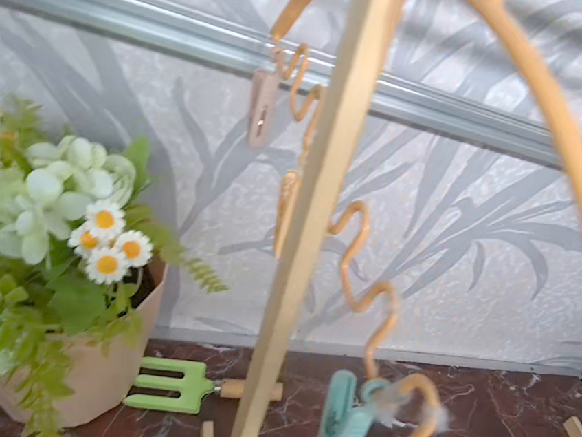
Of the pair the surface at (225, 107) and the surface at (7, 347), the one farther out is the surface at (225, 107).
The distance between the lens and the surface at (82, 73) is forty-eight centimetres.
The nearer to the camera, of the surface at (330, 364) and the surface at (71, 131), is the surface at (71, 131).
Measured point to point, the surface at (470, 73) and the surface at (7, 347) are forty-eight centimetres apart.
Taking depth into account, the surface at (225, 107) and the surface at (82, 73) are thirteen centimetres apart.
